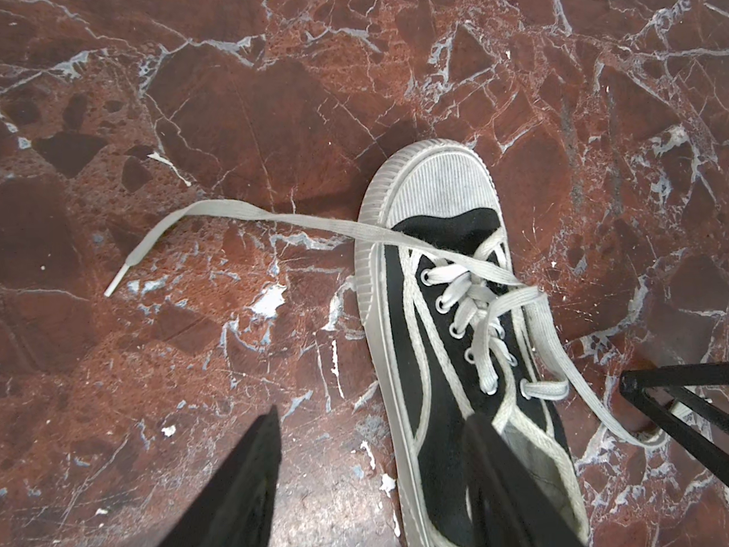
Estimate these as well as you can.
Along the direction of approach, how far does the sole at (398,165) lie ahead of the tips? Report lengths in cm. Around 15.3 centimeters.
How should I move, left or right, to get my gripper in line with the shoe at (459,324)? Right.
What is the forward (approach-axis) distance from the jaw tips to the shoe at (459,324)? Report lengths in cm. Around 9.3 centimeters.
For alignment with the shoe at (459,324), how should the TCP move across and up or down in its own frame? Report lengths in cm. 4.8 centimeters right / 4.8 centimeters down.
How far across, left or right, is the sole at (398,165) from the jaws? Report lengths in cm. 1.9 centimeters right.
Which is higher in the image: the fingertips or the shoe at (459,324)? The shoe at (459,324).
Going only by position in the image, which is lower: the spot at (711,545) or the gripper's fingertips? The spot at (711,545).
